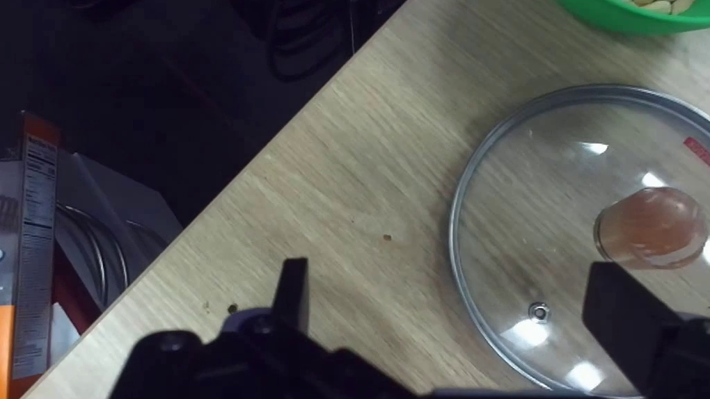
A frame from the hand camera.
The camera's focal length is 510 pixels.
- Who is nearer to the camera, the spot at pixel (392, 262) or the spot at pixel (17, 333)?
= spot at pixel (392, 262)
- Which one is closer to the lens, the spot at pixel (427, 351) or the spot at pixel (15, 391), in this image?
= spot at pixel (427, 351)
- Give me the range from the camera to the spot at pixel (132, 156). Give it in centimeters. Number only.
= 109.7
